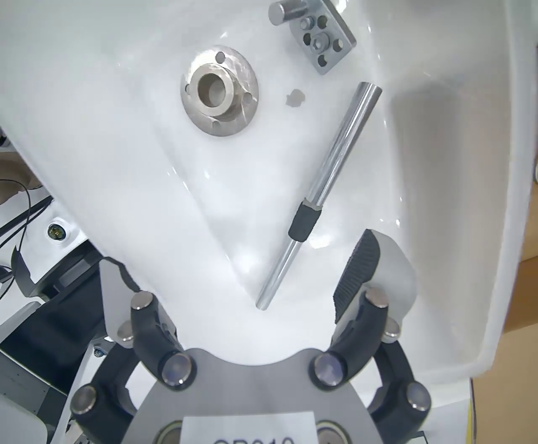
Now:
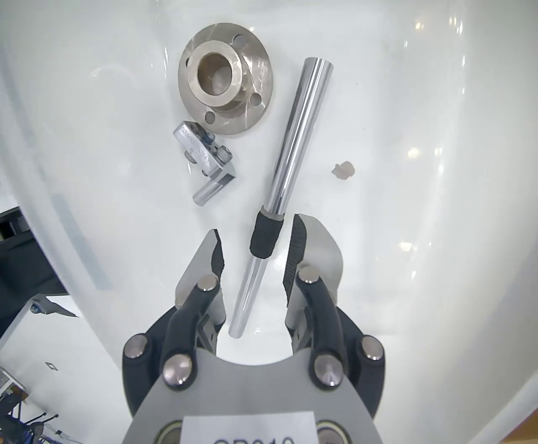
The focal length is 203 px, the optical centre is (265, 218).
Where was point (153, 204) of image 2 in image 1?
[152, 193]
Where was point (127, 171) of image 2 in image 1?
[122, 171]
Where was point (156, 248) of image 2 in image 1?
[170, 233]
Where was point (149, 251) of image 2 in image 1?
[166, 238]
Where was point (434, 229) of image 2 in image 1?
[405, 115]
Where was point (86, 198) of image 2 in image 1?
[99, 210]
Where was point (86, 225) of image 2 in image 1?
[107, 234]
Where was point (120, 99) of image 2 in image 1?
[94, 111]
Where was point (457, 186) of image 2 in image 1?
[408, 64]
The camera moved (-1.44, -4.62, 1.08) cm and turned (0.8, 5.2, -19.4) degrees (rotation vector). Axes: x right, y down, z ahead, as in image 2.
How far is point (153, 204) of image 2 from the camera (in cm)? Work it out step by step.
Same point in image 1: (152, 193)
Lens distortion: small
Corrected for the turn = (152, 193) rotated by (-0.8, -5.2, 19.4) degrees = (143, 153)
Disparity in y = 153 − 204 = -51 px
Pixels from centre = 153 − 218 = -65 px
Depth = (focal length × move down − pixels from centre × move ahead) ÷ disparity = (203 × (-4.62) − (-65) × 1.08) ÷ (-51) = (-937.86 − (-70.2)) ÷ (-51) = -867.66 ÷ (-51) = 17.0 cm
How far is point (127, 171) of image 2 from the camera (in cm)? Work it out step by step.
Same point in image 1: (122, 171)
Lens distortion: small
Corrected for the turn = (122, 171) rotated by (-0.8, -5.2, 19.4) degrees = (119, 120)
Disparity in y = 120 − 171 = -51 px
Pixels from centre = 120 − 218 = -98 px
Depth = (focal length × move down − pixels from centre × move ahead) ÷ disparity = (203 × (-4.62) − (-98) × 1.08) ÷ (-51) = (-937.86 − (-105.84)) ÷ (-51) = -832.02 ÷ (-51) = 16.3 cm
